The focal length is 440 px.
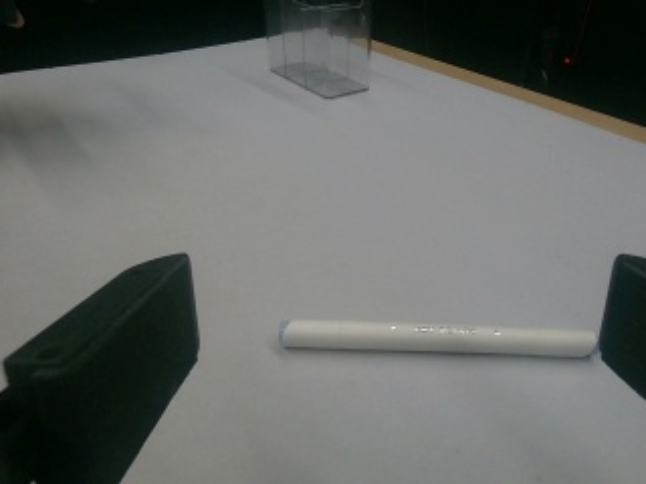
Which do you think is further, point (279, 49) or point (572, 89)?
point (572, 89)

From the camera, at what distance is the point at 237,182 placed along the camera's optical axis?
0.329 metres

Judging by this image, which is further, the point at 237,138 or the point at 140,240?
the point at 237,138

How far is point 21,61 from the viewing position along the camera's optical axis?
581 mm

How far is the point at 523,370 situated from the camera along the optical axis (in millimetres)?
192

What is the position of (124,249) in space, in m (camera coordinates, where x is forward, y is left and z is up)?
(0.268, 0.118, -0.004)

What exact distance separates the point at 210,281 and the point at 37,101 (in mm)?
351

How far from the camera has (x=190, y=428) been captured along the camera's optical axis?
0.577ft

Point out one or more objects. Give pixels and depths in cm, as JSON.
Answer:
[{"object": "pen", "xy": [439, 337], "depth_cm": 19.9}]

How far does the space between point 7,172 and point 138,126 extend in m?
0.110

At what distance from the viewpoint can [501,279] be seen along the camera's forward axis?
241 mm

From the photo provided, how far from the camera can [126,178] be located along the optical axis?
13.19 inches

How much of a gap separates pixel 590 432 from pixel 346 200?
19.8cm

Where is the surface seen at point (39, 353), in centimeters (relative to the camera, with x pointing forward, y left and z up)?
(6.0, 3.7, -1.5)

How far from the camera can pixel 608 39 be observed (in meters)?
1.515

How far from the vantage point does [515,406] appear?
0.585ft

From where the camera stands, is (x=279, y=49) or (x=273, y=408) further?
(x=279, y=49)

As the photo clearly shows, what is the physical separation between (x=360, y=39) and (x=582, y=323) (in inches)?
14.43
